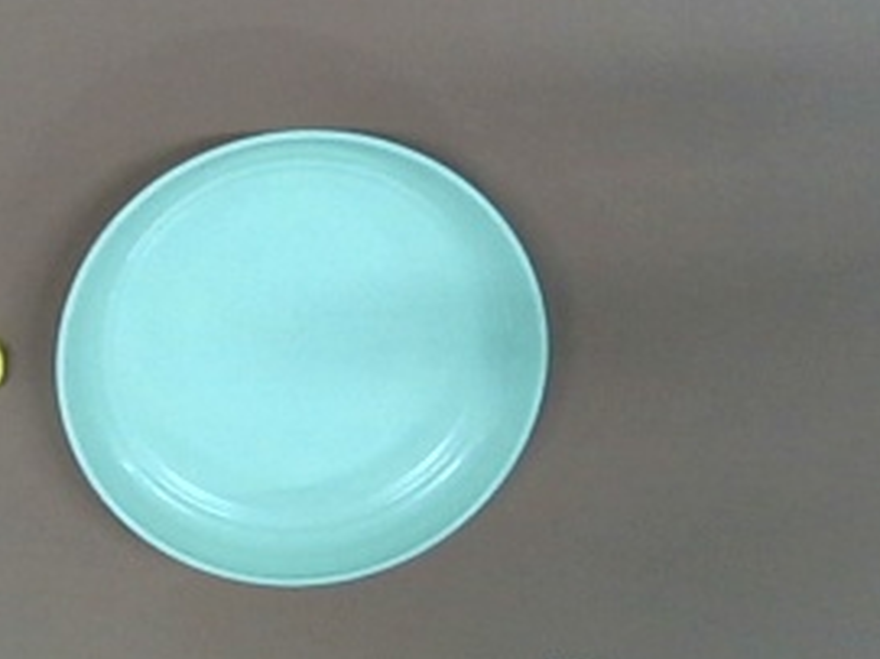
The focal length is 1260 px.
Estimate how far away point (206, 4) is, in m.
0.485
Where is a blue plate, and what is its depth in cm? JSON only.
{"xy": [303, 329], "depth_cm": 52.4}
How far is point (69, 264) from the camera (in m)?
0.512
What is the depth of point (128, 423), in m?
0.524
